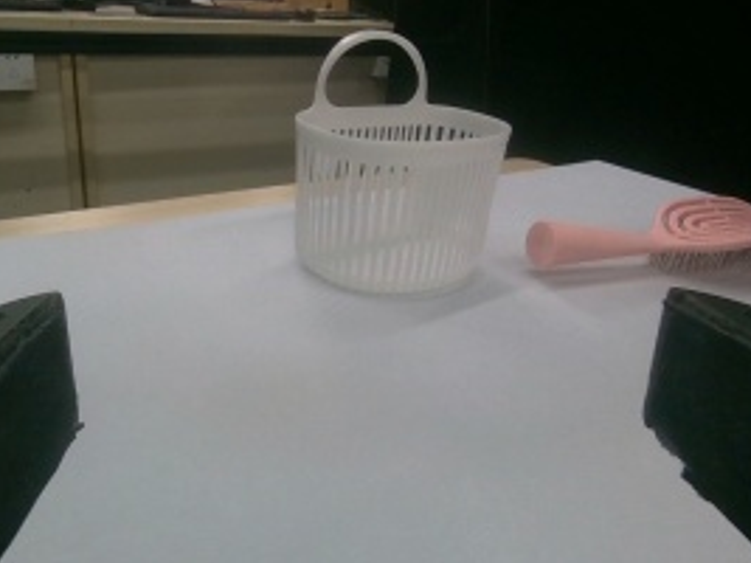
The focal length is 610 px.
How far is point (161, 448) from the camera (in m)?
0.24
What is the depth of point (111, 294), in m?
0.34
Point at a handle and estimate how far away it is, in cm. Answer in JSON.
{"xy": [561, 243], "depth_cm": 38.4}
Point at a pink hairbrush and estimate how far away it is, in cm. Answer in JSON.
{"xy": [710, 235], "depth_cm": 41.6}
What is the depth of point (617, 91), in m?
1.15
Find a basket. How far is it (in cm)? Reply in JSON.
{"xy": [400, 161], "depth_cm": 32.0}
